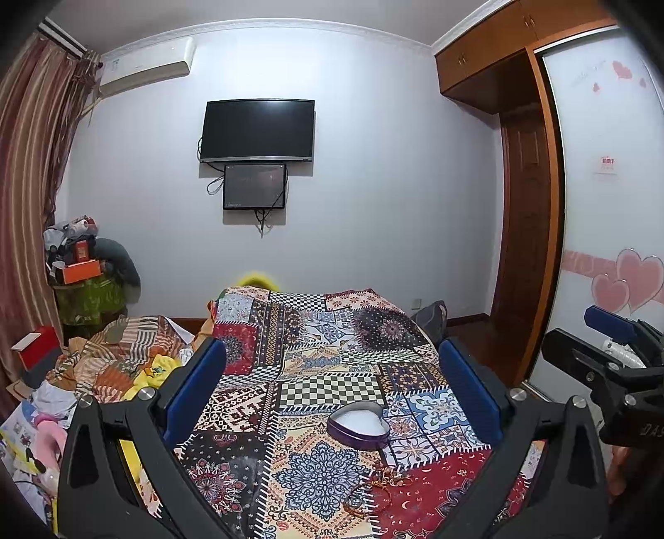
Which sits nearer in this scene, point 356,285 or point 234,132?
point 234,132

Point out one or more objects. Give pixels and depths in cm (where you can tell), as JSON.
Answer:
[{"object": "TV", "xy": [257, 129], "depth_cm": 139.0}, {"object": "sliding door", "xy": [595, 207]}, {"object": "purple heart-shaped box", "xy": [359, 424], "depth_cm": 35.7}, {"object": "patchwork bedspread", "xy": [316, 365]}]

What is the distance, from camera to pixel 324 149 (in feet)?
5.180

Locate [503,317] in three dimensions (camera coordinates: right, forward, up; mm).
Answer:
(1541, 1900, -457)

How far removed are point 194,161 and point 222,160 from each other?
0.238 meters

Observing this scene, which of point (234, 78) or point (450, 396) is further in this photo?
point (234, 78)

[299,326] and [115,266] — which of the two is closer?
[299,326]

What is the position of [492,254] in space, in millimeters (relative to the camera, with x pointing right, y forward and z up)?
(1499, 2057, 118)

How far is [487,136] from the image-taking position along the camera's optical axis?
71.32 inches

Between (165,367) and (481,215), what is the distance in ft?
7.803

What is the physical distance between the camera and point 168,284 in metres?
1.517

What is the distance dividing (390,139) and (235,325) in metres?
1.595

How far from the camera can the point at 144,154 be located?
4.244ft

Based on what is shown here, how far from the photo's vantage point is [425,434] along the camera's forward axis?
1.134 ft

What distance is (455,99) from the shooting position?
166.9 cm

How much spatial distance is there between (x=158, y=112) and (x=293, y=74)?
3.329ft

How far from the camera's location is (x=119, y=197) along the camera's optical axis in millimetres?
1301

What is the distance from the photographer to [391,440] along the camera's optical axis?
13.23 inches
